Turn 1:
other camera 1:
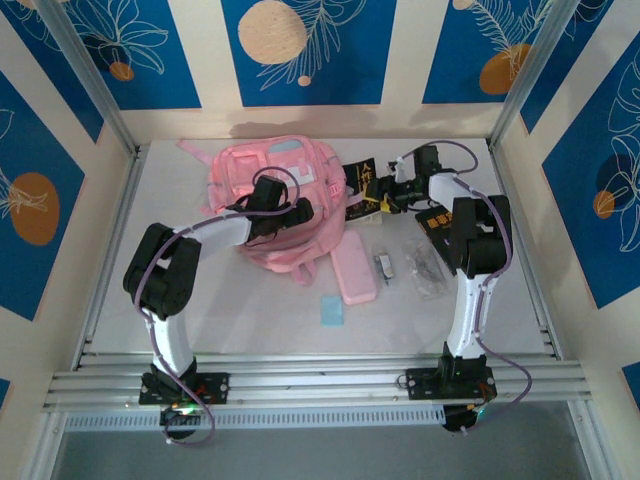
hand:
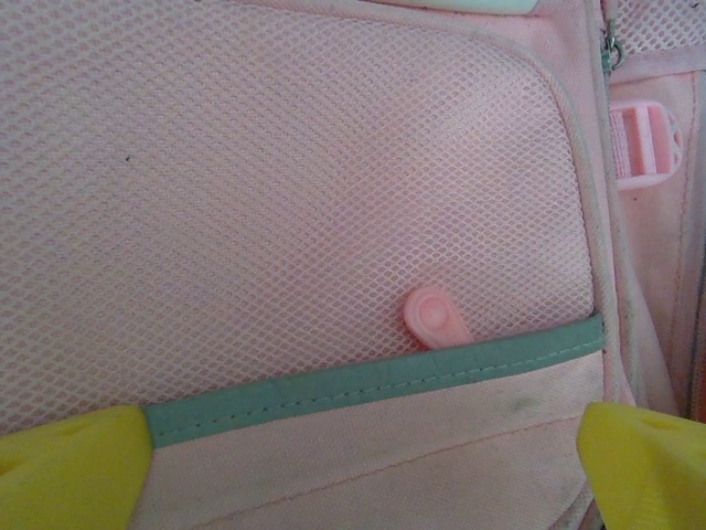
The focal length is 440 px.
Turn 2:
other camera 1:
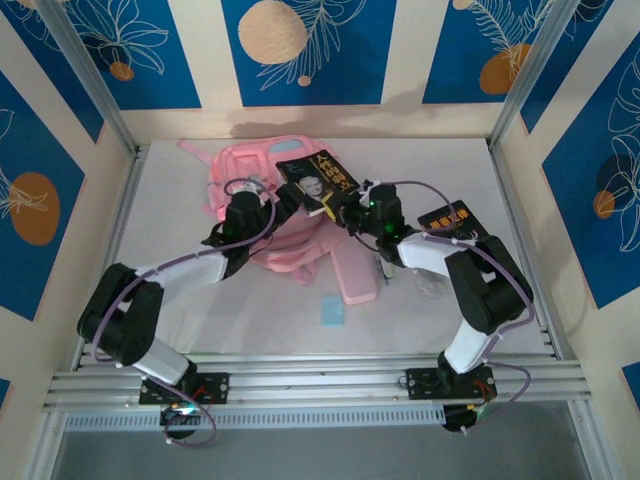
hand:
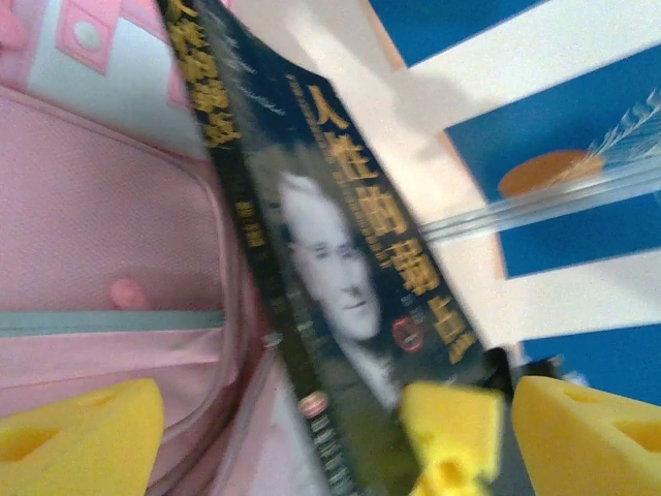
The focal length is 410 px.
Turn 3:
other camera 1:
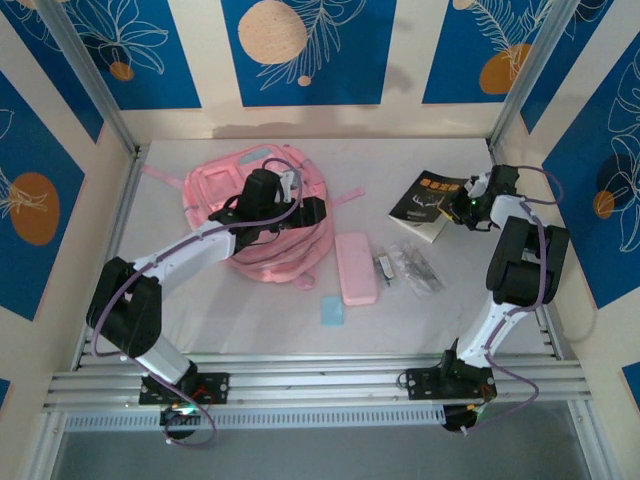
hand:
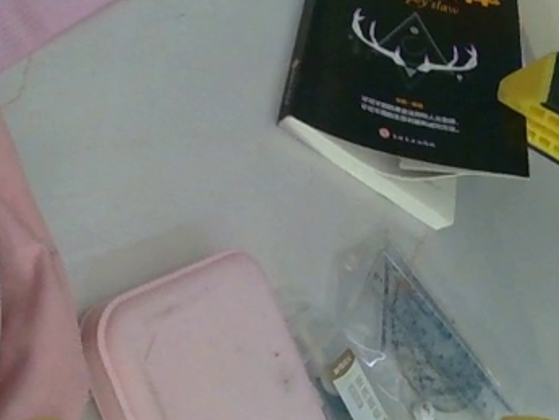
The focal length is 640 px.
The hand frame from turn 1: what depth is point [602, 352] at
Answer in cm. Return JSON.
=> {"estimate_cm": 12.8}
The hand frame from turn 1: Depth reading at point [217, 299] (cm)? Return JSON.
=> {"estimate_cm": 9.7}
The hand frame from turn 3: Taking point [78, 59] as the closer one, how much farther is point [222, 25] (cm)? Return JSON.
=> {"estimate_cm": 6.7}
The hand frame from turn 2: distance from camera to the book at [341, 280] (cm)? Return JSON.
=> {"estimate_cm": 15.5}
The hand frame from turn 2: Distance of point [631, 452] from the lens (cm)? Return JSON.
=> {"estimate_cm": 6.0}
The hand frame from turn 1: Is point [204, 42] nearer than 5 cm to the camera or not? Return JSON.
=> {"estimate": false}
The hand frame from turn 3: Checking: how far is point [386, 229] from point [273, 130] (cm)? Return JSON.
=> {"estimate_cm": 10.1}
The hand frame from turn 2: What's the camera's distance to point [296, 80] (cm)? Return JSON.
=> {"estimate_cm": 21.5}
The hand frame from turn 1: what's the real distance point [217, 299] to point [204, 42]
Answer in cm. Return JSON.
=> {"estimate_cm": 5.6}
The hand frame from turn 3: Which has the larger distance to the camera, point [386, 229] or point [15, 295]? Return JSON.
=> {"estimate": "point [386, 229]"}
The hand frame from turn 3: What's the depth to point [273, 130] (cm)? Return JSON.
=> {"estimate_cm": 36.4}
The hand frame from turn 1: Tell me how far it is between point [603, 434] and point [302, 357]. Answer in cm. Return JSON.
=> {"estimate_cm": 6.5}
